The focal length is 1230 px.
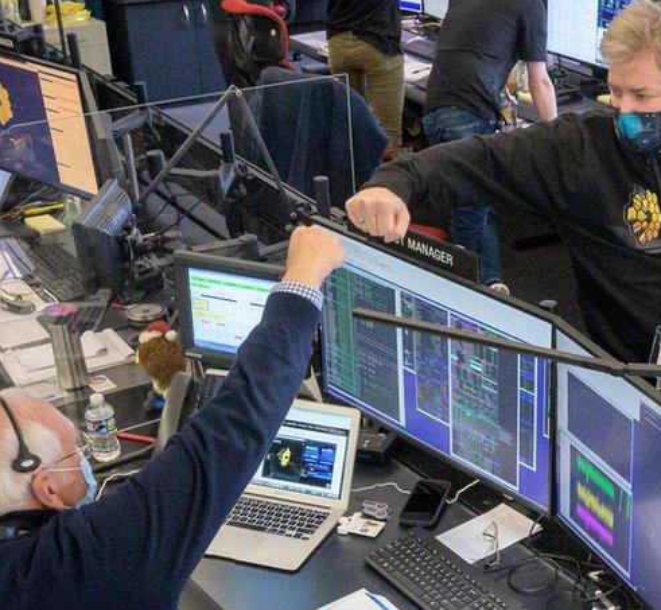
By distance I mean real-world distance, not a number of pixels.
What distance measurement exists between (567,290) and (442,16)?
5.78 feet

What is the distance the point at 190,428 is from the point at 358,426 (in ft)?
2.52

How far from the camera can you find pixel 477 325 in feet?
7.14

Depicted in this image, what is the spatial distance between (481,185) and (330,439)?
26.2 inches

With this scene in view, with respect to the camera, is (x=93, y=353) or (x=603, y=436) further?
(x=93, y=353)

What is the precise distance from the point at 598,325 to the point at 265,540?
0.92 m

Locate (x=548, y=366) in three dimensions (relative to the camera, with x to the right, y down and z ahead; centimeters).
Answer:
(36, 10, 203)

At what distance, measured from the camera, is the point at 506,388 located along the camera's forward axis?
2.13 metres

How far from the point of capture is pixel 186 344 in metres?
2.81

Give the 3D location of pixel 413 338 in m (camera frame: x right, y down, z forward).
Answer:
(0.16, 0.06, 2.33)

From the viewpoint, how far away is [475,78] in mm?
4655

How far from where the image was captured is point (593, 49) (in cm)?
517

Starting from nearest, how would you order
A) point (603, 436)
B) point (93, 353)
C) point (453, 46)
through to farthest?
1. point (603, 436)
2. point (93, 353)
3. point (453, 46)

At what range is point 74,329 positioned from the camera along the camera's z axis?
3.10 metres

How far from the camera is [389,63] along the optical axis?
563cm

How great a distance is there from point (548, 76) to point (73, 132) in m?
2.16

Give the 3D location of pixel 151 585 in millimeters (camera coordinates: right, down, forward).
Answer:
(-244, 383, 1677)

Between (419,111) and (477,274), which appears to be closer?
(477,274)

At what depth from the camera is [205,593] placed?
2.26 metres

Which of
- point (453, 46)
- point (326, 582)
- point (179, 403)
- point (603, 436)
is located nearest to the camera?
point (603, 436)

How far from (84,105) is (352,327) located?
1490 mm

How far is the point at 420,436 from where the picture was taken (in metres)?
2.43

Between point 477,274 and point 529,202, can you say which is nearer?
point 477,274
